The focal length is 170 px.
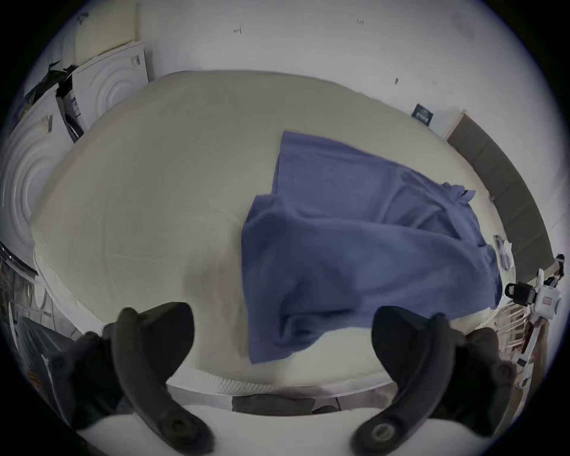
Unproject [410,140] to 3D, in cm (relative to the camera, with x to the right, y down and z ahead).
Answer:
(45.0, -31.8, 43.9)

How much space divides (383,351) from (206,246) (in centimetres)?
17.0

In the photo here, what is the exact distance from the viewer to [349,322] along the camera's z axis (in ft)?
0.466

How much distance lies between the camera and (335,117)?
0.368 meters

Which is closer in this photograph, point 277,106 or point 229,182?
point 229,182

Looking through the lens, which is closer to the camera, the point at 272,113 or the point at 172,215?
the point at 172,215

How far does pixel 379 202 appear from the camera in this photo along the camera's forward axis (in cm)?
22.6

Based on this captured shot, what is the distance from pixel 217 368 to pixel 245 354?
3.1 cm

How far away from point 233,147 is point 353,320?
28.3cm

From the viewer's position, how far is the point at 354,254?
0.166 meters

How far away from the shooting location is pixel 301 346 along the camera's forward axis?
129 millimetres

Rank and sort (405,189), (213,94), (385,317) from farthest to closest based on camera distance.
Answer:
(213,94), (405,189), (385,317)

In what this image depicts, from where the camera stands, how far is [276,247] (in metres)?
0.162

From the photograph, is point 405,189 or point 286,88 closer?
point 405,189

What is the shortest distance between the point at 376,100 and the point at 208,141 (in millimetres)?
1021

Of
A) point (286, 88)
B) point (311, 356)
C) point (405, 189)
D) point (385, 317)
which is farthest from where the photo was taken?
point (286, 88)

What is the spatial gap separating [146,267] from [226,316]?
0.103 meters

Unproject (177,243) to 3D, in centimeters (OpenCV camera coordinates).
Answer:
(-11.5, 1.6, 15.6)

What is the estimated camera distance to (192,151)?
0.737 feet

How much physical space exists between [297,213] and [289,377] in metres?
0.169

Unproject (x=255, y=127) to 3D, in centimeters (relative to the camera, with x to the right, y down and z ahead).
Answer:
(-5.6, -18.9, 27.5)

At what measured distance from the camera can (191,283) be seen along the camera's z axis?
0.141m

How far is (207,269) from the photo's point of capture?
15.1cm
